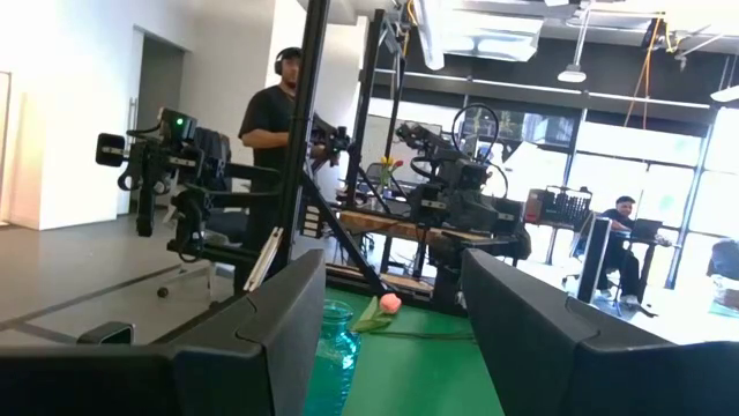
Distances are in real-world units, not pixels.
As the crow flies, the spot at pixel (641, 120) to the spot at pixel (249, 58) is 388 centimetres.
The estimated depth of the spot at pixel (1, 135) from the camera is 290 centimetres.
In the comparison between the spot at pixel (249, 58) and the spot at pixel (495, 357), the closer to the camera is the spot at pixel (495, 357).
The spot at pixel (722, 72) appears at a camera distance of 345 centimetres.
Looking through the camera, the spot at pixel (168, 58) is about 380 centimetres away.
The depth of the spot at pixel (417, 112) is 391 centimetres.
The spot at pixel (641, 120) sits 357 centimetres from the camera.
